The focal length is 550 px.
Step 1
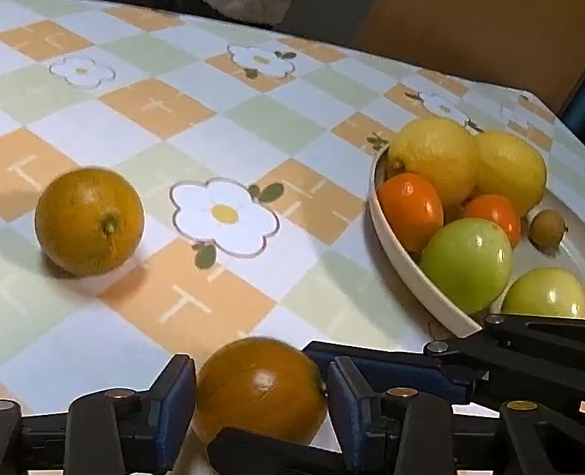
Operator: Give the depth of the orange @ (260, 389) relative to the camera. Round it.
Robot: about 15 centimeters
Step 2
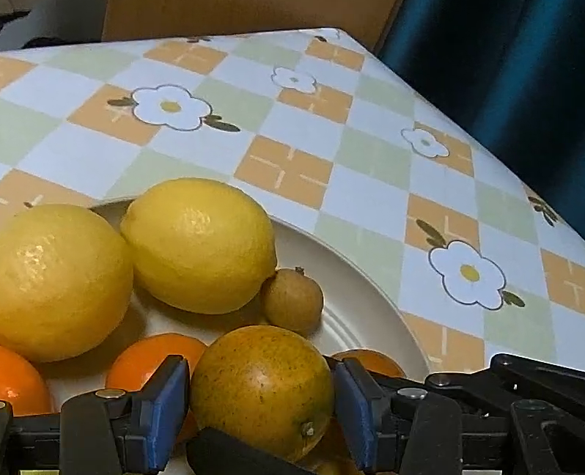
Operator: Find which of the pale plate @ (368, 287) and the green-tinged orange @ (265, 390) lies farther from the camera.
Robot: the pale plate
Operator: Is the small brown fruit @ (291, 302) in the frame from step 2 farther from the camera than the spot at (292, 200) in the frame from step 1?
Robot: no
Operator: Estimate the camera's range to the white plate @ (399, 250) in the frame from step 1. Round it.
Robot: about 26 centimeters
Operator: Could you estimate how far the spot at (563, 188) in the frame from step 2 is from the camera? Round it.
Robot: about 53 centimeters
